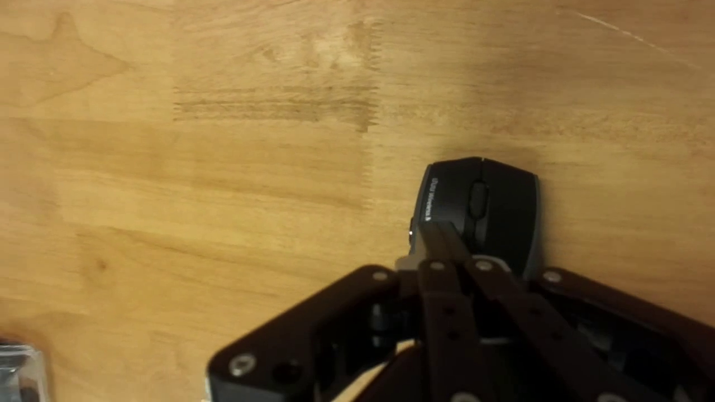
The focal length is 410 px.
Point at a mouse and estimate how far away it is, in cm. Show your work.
Location: (480, 194)
Opposite edges: (417, 199), (540, 226)
Apparent size = sqrt((540 - 417)**2 + (226 - 199)**2) = 126 px
Physical size ~ 5.9 cm
Depth = focal length * physical size / apparent size = 410 * 5.9 / 126 = 19.2 cm
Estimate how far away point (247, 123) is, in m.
0.25
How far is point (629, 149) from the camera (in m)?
0.19
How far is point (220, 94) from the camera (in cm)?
25.3
